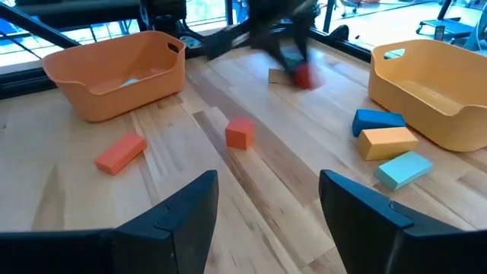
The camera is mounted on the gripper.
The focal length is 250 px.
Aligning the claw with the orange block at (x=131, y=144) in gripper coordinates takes 6.5 inches left and 2.6 inches down.
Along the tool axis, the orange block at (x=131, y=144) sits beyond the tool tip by 8.0 inches.
